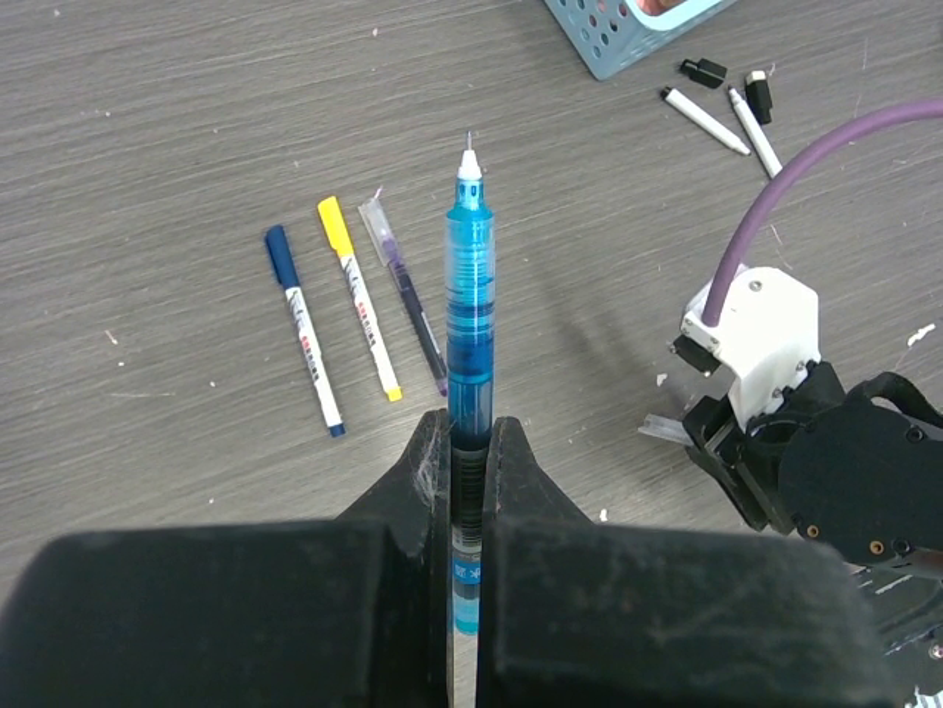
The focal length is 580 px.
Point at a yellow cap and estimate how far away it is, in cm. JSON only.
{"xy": [329, 210], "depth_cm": 37.6}
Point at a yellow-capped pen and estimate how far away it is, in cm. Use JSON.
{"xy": [339, 236], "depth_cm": 37.6}
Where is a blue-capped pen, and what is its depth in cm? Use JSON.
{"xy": [276, 239], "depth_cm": 37.1}
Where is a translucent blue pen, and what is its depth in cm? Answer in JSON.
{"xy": [469, 221], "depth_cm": 10.4}
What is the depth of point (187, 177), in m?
0.373
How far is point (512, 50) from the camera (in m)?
0.422
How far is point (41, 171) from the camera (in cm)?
35.7
